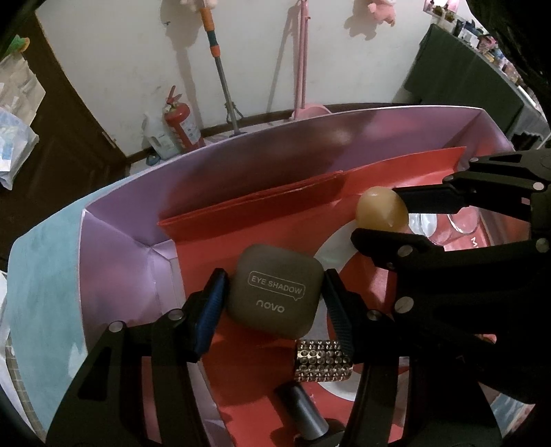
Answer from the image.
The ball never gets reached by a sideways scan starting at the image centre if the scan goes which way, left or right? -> left
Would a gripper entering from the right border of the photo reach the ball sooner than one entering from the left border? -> yes
